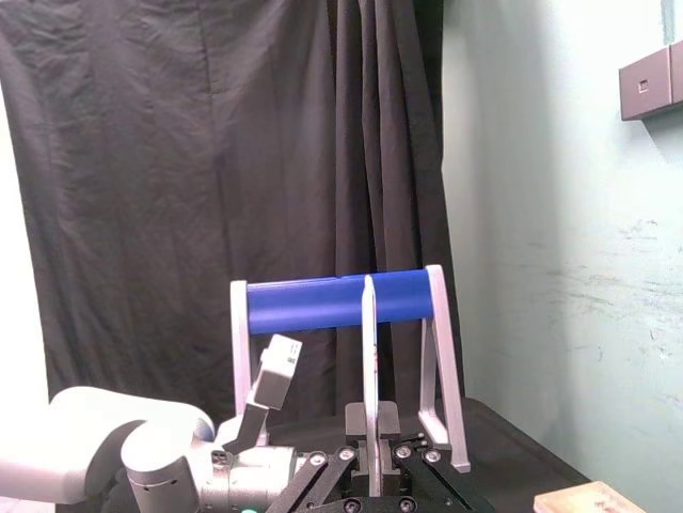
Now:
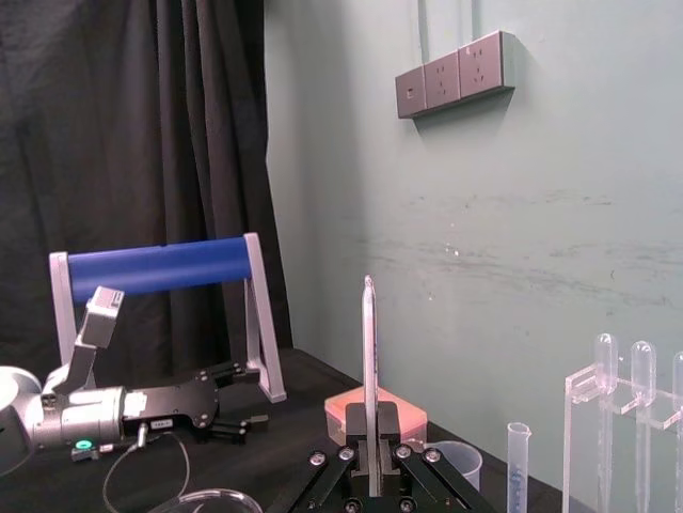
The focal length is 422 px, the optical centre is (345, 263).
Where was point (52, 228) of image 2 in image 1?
[238, 250]
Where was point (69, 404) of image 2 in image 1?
[238, 464]
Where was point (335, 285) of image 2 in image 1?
[516, 323]
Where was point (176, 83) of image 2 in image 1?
[352, 107]
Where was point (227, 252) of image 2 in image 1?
[407, 287]
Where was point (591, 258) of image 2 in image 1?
out of view
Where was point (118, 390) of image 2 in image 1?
[289, 451]
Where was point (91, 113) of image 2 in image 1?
[274, 143]
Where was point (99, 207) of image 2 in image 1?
[277, 231]
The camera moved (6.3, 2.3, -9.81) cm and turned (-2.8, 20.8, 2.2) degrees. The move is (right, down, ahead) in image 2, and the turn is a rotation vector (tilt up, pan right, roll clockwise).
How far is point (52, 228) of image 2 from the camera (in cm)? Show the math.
In image 1: (238, 250)
Lens distortion: small
With the camera's turn undone = (238, 250) rotated by (2.8, -20.8, -2.2) degrees = (48, 233)
Shift in y = 233 - 228 = 5 px, too small to triangulate
Depth ≈ 115.8 cm
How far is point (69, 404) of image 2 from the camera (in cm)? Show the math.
In image 1: (238, 464)
Lens distortion: small
With the camera's turn undone = (238, 464) rotated by (2.8, -20.8, -2.2) degrees = (64, 479)
Shift in y = 479 - 404 = 75 px
Pixels from centre = 479 - 263 = 216 px
Depth = (focal length × move down - pixels from centre × move ahead) / shift = (422 × 2.3 - 216 × (-9.81)) / 75 = (970.6 - (-2118.96)) / 75 = 3089.56 / 75 = 41.2 cm
